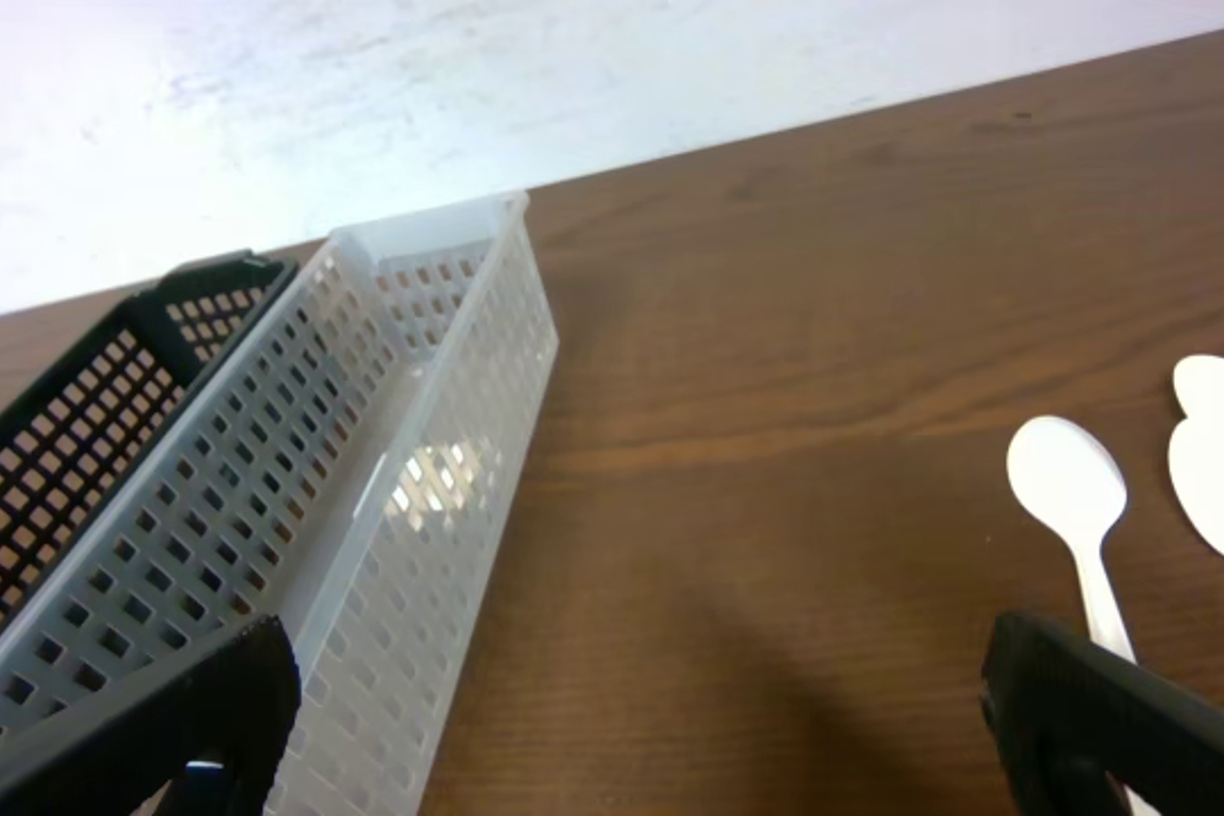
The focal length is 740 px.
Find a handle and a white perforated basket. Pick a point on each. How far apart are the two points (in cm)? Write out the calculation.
Handle: pixel (1102, 613), depth ≈ 23.0 cm
White perforated basket: pixel (311, 506), depth ≈ 35.2 cm
Offset in the image plane ≈ 30.2 cm
Depth offset = 35.2 - 23.0 = 12.2 cm
Distance = √(offset in the image plane² + depth offset²) = √(30.2² + 12.2²) = 32.6 cm
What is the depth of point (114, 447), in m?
0.399
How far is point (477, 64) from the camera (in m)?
0.545
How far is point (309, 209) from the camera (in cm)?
63.6
